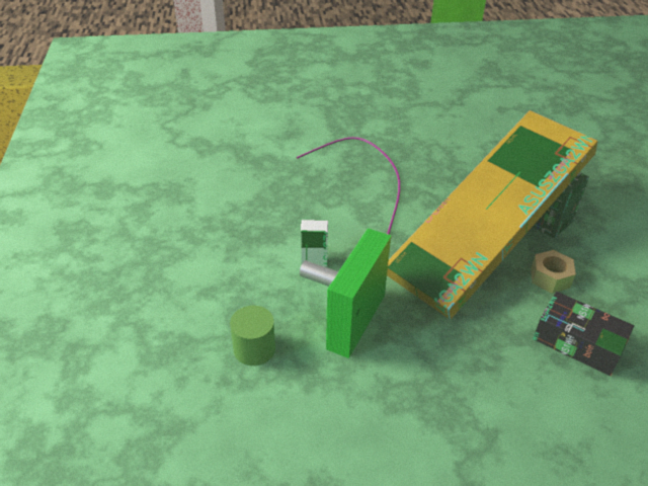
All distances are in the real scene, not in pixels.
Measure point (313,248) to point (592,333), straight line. 28 cm.
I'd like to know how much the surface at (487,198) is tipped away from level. 20 degrees.
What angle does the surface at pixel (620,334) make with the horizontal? 0 degrees.
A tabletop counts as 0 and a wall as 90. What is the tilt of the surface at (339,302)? 90 degrees.
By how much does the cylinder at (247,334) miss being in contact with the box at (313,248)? 10 cm.
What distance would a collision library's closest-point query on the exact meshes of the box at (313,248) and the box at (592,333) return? 22 cm.
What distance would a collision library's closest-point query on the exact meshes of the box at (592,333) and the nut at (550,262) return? 3 cm.
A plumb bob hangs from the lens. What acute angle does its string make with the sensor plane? 42 degrees.
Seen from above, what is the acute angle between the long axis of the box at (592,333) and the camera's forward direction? 56 degrees.
